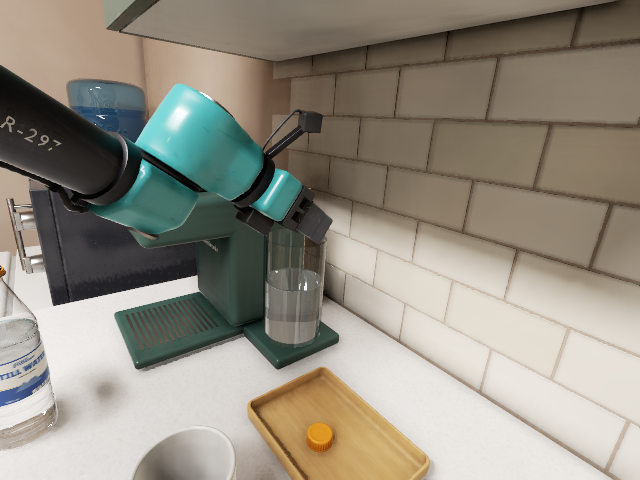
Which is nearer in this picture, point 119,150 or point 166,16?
point 119,150

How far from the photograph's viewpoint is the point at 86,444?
1.270ft

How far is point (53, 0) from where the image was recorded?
4.417ft

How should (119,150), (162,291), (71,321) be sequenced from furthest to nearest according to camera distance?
(162,291), (71,321), (119,150)

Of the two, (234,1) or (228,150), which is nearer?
(228,150)

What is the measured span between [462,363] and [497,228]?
0.21m

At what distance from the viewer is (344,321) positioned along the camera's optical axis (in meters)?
0.67

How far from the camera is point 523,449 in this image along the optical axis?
16.45 inches

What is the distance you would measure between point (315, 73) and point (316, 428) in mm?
617

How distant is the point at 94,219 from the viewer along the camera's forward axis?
0.73 meters

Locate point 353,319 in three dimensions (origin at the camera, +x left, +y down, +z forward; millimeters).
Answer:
(-66, 158, 676)

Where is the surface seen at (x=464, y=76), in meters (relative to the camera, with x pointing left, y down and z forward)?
(-0.191, -0.216, 0.450)

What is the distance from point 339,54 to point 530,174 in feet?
1.30

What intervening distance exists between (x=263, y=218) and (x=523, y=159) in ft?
1.05

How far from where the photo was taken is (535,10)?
363mm

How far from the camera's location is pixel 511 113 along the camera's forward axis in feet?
1.35

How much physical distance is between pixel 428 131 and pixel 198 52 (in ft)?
3.04

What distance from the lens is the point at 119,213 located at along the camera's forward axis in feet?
0.96

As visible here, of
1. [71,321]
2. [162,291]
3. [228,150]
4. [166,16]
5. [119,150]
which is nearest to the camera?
[119,150]

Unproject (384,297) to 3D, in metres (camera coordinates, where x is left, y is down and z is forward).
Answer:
(-0.118, 0.105, 0.623)

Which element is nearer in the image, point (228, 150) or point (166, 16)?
point (228, 150)

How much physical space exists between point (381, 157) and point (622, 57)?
1.031 ft

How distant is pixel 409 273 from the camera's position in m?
0.57
